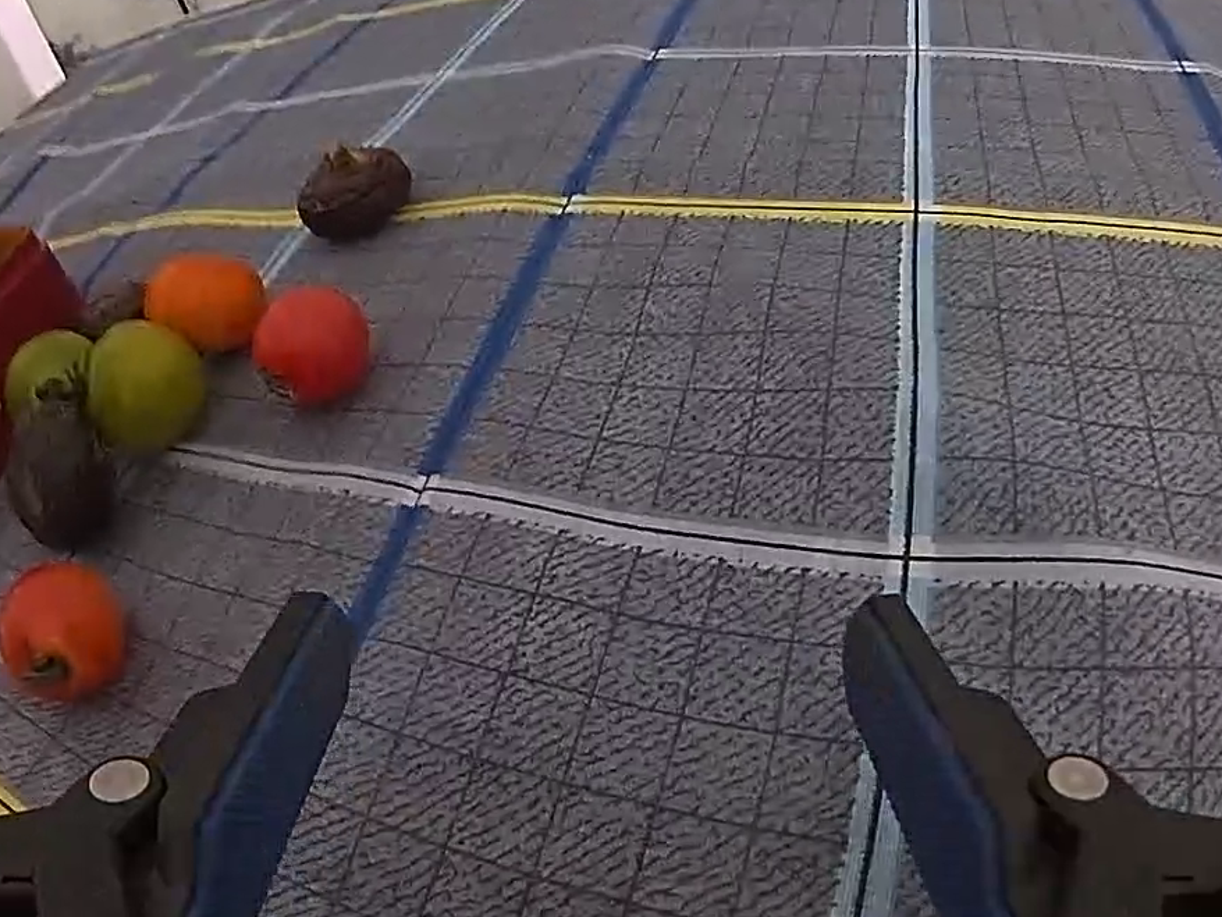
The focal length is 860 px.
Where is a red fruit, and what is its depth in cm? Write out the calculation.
Pixel: (309, 347)
Opposite edges: (311, 285), (311, 407)
Apparent span = 407 - 285 = 122 px
Physical span ≈ 3.1 cm
Distance from the camera = focal length · physical span / apparent span = 860 · 3.1 / 122 = 21.9 cm
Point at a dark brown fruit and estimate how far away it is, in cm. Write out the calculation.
Pixel: (356, 189)
Opposite edges: (312, 233), (395, 150)
Apparent span = √((395 - 312)² + (233 - 150)²) = 117 px
Physical span ≈ 3.9 cm
Distance from the camera = focal length · physical span / apparent span = 860 · 3.9 / 117 = 28.7 cm
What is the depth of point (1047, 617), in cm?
13.2
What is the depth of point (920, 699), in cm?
8.4
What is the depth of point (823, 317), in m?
0.199
